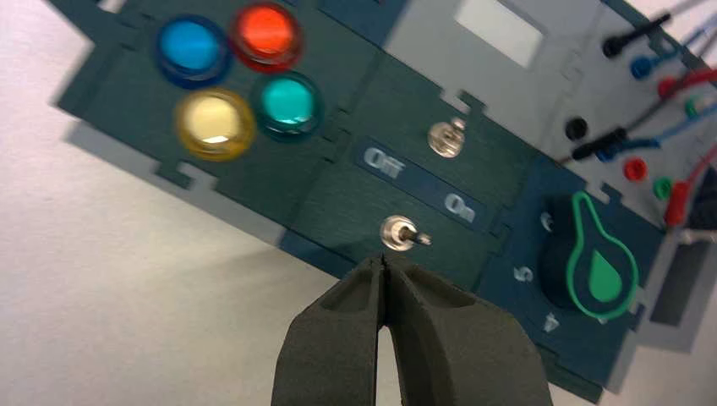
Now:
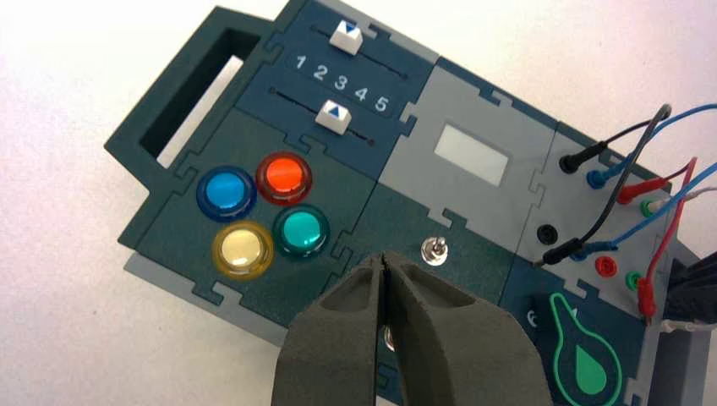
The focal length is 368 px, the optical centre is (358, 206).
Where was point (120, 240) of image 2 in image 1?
[61, 105]
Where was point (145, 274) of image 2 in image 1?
[93, 147]
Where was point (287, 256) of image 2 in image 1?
[269, 135]
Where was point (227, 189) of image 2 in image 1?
[192, 45]
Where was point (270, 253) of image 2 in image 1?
[249, 130]
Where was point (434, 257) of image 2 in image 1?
[446, 146]
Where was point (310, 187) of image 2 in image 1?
[300, 50]
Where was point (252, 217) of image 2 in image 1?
[225, 84]
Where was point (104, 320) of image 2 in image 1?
[64, 210]
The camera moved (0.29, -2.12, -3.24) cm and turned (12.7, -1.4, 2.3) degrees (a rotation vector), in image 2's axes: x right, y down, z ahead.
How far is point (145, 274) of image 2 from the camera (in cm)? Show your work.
Same point in image 1: (93, 147)
Lens distortion: small
Without the rotation = (93, 147) rotated by (-12.7, 1.4, -2.3) degrees = (108, 240)
Parallax in x = 108 - 145 = -37 px
Pixels from centre = 108 - 358 = -250 px
Depth = (focal length * move right - pixels from centre * move ahead) / parallax = (368 * 0.29 - (-250) * (-3.24)) / (-37) = (106.72 - 810) / (-37) = -703.28 / (-37) = 19.0 cm
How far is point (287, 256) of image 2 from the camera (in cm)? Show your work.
Same point in image 1: (269, 135)
Lens distortion: small
Without the rotation = (269, 135) rotated by (-12.7, 1.4, -2.3) degrees = (279, 221)
Parallax in y = 221 - 256 = -35 px
Pixels from centre = 221 - 206 = 15 px
Depth = (focal length * move down - pixels from centre * move ahead) / parallax = (368 * (-2.12) - 15 * (-3.24)) / (-35) = (-780.16 - (-48.6)) / (-35) = -731.56 / (-35) = 20.9 cm
